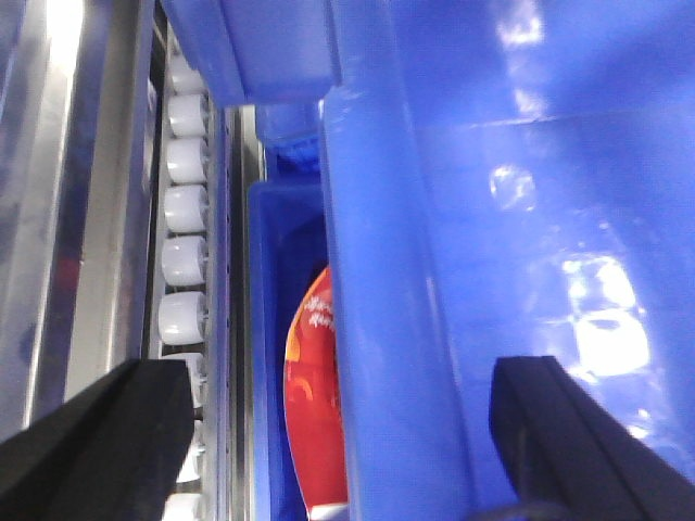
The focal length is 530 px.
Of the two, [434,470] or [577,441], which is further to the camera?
[434,470]

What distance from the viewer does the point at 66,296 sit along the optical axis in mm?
290

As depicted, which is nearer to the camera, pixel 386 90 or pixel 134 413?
pixel 134 413

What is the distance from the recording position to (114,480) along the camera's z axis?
80 millimetres

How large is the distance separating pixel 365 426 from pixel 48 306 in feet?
0.73

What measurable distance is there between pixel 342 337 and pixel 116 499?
0.07 metres

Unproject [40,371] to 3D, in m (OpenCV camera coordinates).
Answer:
(-0.144, 0.067, 0.266)

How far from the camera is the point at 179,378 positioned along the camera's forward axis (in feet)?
0.36

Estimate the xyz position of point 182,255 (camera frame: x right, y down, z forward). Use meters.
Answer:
(-0.091, 0.012, 0.326)

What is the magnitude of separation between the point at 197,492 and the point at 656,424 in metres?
0.29

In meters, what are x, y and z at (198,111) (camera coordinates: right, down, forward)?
(-0.097, -0.090, 0.389)

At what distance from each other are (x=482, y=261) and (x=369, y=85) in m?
0.15

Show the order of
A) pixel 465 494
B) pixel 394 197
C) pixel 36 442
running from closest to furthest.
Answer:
1. pixel 36 442
2. pixel 465 494
3. pixel 394 197

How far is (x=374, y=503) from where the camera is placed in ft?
0.38

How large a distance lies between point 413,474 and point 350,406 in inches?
0.78

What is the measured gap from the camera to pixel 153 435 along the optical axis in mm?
93

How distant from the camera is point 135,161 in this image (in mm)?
334

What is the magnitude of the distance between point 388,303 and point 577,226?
195 mm

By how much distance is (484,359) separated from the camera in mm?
273

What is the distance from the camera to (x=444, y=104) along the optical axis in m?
0.30

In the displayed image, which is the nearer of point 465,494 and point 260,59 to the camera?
point 465,494

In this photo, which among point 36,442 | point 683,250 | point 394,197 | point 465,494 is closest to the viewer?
point 36,442

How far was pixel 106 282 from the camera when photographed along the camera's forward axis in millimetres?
298
